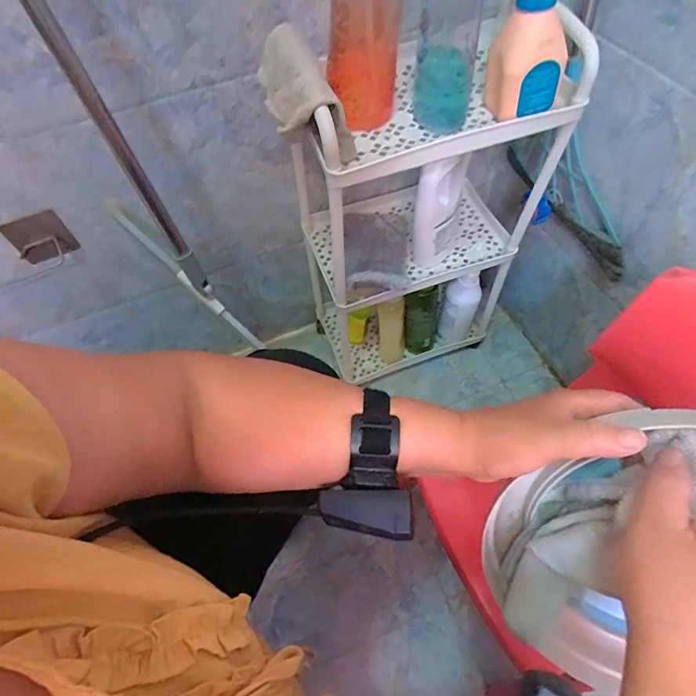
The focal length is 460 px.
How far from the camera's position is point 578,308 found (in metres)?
0.82

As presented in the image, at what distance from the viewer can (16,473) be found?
0.601ft

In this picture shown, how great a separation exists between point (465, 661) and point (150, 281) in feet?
2.57

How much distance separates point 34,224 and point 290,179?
1.182 ft

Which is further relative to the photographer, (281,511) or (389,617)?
(389,617)

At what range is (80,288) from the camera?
2.330 feet

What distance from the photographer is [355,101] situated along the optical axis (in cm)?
53.0

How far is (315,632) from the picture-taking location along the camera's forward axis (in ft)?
2.36

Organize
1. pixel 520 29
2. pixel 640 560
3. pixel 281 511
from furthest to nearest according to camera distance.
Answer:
pixel 520 29 > pixel 281 511 > pixel 640 560

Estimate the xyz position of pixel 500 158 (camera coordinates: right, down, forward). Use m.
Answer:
(0.284, -0.353, 0.854)

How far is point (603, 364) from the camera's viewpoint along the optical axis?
1.784ft

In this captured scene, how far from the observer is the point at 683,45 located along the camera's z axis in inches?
20.04

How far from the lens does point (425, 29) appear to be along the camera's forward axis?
464 mm

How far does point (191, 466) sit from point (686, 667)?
30.3cm

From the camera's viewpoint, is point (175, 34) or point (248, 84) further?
point (248, 84)

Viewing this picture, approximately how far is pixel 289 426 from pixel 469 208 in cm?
62.6

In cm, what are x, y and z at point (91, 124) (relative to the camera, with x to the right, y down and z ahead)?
(-29.2, -25.4, 52.1)

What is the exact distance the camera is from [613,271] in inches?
27.30

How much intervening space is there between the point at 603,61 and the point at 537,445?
1.833 feet

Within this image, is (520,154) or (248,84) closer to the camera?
(248,84)

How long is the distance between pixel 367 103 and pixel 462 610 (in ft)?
2.52

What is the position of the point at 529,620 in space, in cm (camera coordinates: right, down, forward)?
(15.2, 22.9, 38.5)

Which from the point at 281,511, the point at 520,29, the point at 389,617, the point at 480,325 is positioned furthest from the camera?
the point at 480,325
